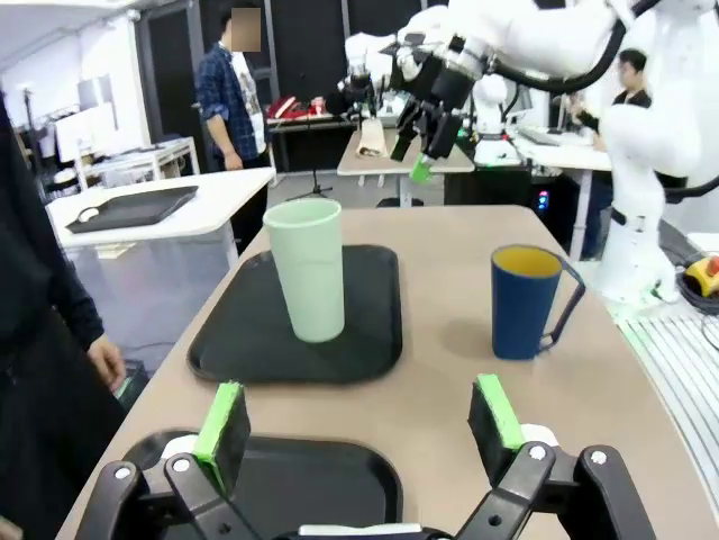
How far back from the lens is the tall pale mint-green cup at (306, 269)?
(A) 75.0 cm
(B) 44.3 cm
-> B
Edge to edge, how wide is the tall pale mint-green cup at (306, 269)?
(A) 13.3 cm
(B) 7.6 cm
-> B
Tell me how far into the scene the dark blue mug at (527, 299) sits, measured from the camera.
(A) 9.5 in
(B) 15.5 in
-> B
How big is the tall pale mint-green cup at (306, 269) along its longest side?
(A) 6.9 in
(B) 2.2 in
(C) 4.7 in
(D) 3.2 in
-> A
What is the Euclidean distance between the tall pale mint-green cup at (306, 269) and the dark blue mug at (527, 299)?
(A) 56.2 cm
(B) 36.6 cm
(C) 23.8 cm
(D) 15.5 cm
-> C
